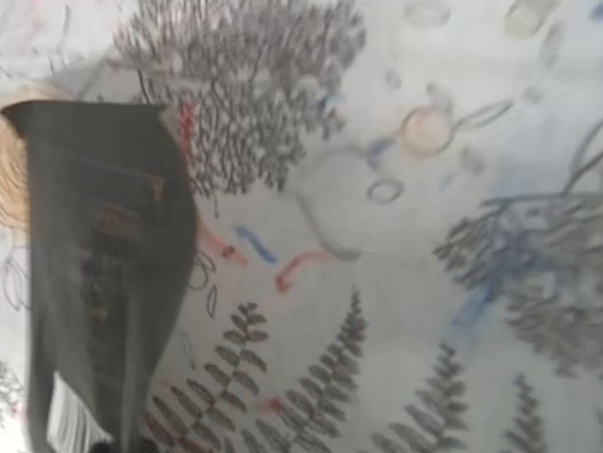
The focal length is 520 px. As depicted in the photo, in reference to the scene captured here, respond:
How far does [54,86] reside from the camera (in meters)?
0.13

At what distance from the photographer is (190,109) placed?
12.4 cm

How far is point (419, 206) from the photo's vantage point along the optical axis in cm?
12.0

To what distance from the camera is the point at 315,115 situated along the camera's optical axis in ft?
0.40

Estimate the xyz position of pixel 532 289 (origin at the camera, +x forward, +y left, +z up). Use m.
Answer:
(0.119, -0.040, -0.010)

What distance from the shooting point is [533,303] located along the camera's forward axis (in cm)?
11.9

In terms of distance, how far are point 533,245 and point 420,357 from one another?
2.9 centimetres

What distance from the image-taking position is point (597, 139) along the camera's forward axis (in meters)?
0.12

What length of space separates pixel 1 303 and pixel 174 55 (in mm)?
81

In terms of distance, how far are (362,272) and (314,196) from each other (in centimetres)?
1.8

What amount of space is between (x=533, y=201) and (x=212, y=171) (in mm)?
62

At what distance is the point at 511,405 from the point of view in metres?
0.12

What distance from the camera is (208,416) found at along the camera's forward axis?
0.13m

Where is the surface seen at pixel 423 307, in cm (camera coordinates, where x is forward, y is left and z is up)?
(12.1, -2.2, -1.5)

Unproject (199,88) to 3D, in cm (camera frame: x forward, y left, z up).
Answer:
(12.4, 2.4, 3.1)

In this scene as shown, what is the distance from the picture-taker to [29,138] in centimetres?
12.9

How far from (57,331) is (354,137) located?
8.6cm

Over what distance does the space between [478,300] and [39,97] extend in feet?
0.37
